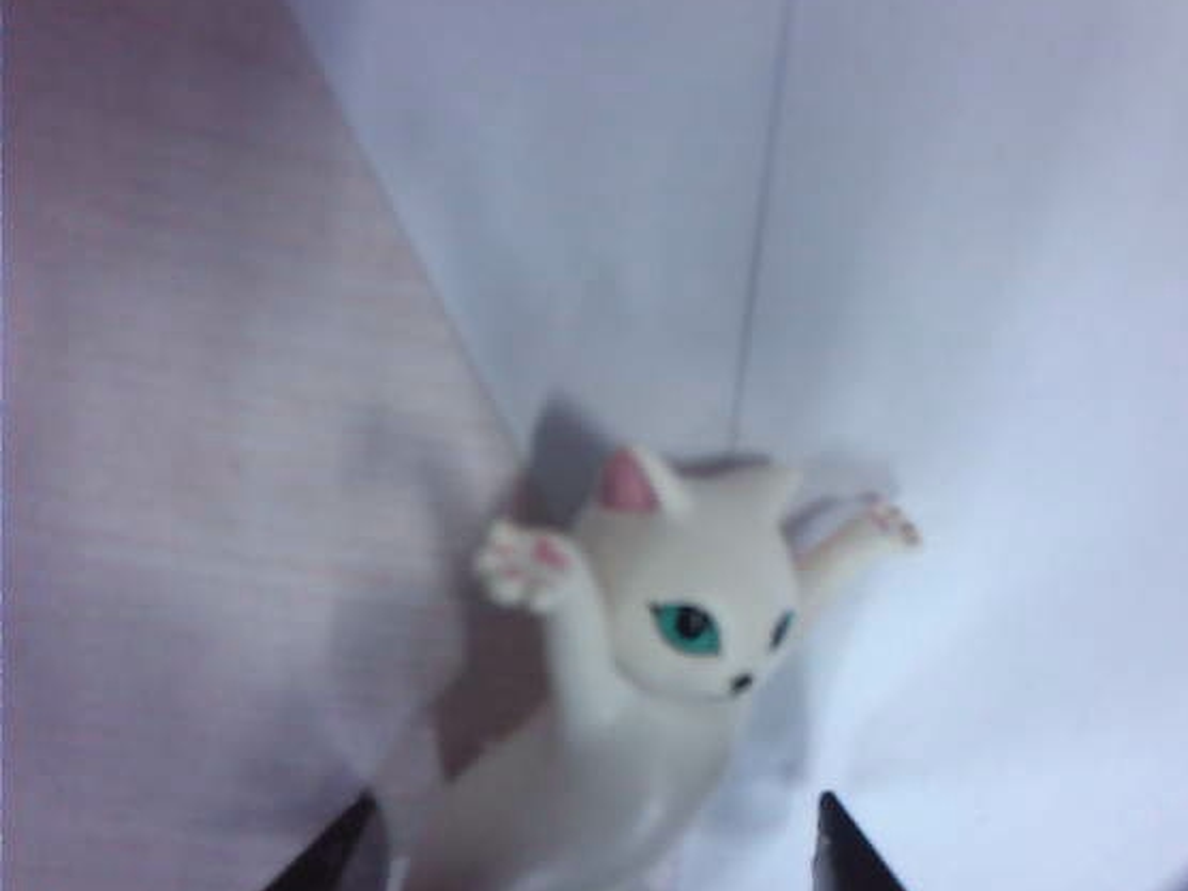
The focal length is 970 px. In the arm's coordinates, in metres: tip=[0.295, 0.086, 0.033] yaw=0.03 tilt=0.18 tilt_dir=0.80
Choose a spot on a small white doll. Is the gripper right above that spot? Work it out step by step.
Small white doll: pixel (676, 595)
Going straight down, the gripper lands at: (605, 808)
Error right in the picture: about 0.006 m
Error up in the picture: about 0.033 m
Picture right, in the arm's axes = (cos(yaw), sin(yaw)) = (cos(0.03), sin(0.03)) = (1.000, 0.030)
Picture up, in the arm's axes = (-sin(yaw), cos(yaw)) = (-0.030, 1.000)
Move = error right * picture right + error up * picture up = 0.006 * (1.000, 0.030) + 0.033 * (-0.030, 1.000) = (0.005, 0.033) m
Target = tip + move = (0.295, 0.086) + (0.005, 0.033) = (0.300, 0.119) m
Distance to move = sqrt(0.005^2 + 0.033^2) = 0.033 m
Lined up (within 0.02 m)? 0.033 >= 0.02, so no
